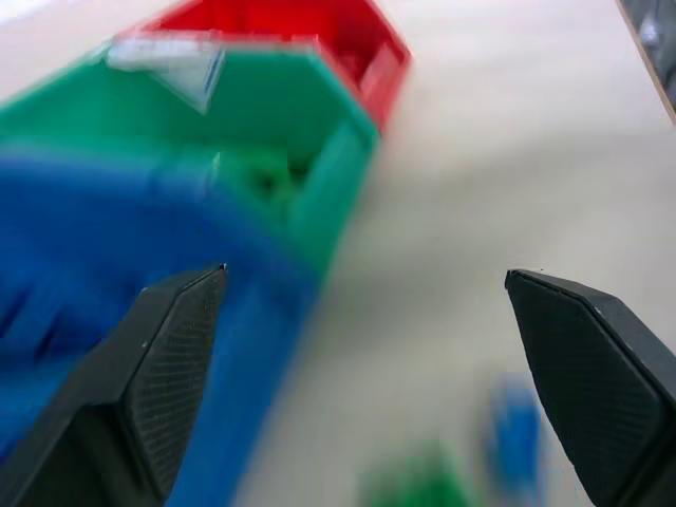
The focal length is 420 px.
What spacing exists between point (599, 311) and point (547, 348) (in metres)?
0.016

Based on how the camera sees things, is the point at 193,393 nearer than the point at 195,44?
Yes

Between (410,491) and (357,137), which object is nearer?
(410,491)

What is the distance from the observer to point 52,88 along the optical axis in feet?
0.771

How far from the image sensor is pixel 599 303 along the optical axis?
72 mm

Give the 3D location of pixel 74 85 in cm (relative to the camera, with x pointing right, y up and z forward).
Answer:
(-15.7, 10.2, 24.4)

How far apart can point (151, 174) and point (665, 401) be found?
0.475 feet

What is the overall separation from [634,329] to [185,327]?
0.249 ft

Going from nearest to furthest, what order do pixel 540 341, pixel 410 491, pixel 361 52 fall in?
1. pixel 540 341
2. pixel 410 491
3. pixel 361 52

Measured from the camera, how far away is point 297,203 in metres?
0.193

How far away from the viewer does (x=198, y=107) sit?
26.5 cm

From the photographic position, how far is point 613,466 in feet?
0.211

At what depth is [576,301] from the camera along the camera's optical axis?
74mm

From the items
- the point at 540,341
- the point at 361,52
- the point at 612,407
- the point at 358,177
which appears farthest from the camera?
the point at 361,52

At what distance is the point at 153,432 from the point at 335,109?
21.7 cm

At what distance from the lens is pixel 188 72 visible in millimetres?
252

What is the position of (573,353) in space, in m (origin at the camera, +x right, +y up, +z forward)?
(0.043, -0.018, 0.075)

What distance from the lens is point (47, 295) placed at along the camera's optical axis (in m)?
0.198

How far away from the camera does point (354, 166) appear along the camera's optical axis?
0.240 meters

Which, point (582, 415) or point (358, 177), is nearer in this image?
point (582, 415)

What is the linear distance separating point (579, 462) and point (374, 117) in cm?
22.3

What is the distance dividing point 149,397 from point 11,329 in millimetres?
175

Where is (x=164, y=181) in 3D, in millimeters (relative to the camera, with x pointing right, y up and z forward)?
(-58, 25, 139)
